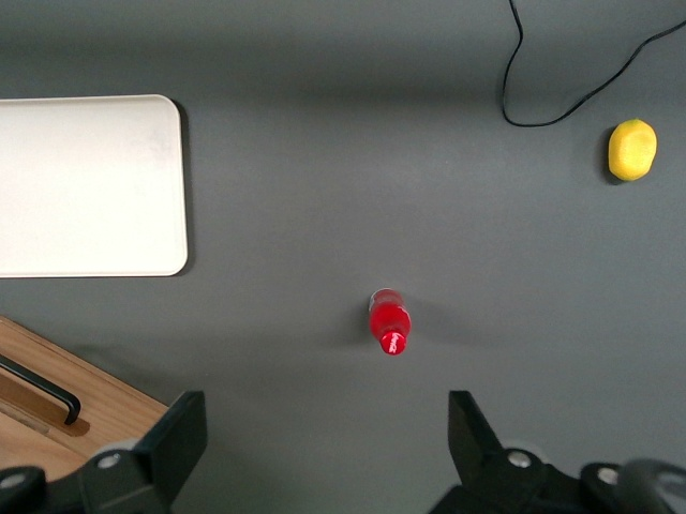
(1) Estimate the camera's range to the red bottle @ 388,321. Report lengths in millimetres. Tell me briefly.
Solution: Looks like 474 mm.
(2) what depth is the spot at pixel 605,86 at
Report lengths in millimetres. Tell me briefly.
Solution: Estimated at 579 mm.
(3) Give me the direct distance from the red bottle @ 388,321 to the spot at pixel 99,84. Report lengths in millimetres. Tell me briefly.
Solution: It's about 548 mm.
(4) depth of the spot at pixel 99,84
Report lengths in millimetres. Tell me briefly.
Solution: I'd estimate 607 mm.
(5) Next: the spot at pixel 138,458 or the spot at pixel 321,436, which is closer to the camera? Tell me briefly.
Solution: The spot at pixel 138,458, it seems.
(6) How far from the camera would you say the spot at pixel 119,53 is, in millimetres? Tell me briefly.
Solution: 600 mm, roughly.
